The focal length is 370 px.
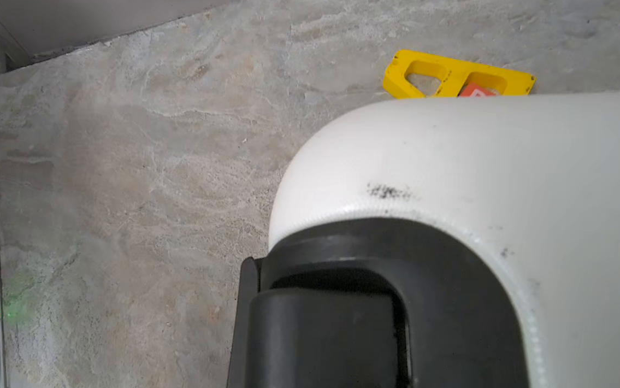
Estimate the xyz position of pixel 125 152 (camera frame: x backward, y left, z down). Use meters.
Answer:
(-0.379, 0.191, -0.037)

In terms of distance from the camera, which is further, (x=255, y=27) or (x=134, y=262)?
(x=255, y=27)

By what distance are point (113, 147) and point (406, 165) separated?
368mm

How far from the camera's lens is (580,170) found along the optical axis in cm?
8.9

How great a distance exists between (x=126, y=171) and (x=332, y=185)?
332 millimetres

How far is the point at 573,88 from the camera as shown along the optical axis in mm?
396

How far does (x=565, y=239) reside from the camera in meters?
0.082

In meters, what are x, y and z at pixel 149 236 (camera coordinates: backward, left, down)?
(-0.338, 0.152, 0.040)

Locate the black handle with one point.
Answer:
(319, 342)

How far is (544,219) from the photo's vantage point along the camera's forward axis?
3.31 inches

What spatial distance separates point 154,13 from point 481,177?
0.527 m

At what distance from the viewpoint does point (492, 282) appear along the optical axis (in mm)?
78

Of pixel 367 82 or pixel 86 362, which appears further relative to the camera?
pixel 367 82

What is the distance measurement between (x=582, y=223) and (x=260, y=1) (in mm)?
451

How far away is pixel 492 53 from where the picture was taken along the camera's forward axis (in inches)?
16.49

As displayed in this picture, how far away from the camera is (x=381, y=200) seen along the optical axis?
0.093 metres

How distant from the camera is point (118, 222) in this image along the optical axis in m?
0.346

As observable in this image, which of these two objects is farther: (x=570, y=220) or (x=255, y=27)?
(x=255, y=27)
